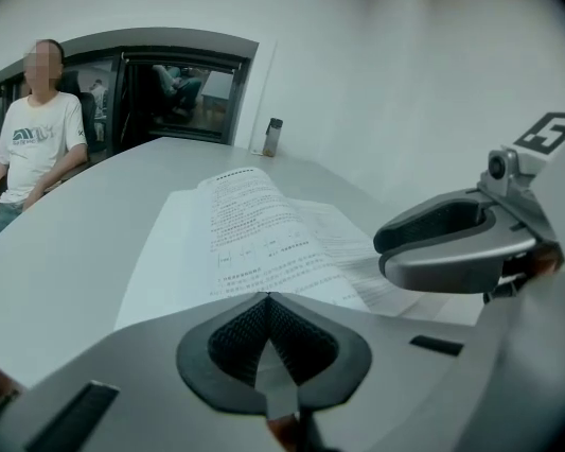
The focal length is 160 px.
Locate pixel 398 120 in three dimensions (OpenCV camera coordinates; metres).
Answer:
(0.561, -0.487, 0.591)

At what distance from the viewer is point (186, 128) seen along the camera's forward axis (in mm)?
991

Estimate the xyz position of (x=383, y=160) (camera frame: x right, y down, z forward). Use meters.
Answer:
(0.493, -0.307, 0.682)

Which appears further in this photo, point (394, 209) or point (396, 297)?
point (394, 209)

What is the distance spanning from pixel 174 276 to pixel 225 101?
1.267m

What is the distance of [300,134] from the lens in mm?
913

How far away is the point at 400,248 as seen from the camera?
0.308ft

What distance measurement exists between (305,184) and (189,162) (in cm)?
35.6

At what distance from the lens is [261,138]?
2.817 ft

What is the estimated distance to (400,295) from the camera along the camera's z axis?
17.8 cm

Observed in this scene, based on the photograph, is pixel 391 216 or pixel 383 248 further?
pixel 391 216

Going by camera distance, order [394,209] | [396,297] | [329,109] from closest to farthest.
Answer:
[396,297] → [394,209] → [329,109]

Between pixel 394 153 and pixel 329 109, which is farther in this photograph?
pixel 329 109

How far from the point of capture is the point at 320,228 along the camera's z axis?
0.260 metres

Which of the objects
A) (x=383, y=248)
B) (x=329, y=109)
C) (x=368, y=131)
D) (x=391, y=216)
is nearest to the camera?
(x=383, y=248)

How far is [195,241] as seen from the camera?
16.0 cm

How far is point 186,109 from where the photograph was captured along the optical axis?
0.909 m

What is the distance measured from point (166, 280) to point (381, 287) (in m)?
0.236

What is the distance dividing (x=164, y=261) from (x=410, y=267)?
194 mm

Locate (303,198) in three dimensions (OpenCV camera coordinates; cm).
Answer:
(5.0, -6.3, 37.0)

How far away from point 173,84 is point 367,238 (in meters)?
1.507

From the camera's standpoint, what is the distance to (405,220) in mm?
121

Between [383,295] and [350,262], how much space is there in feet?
0.191
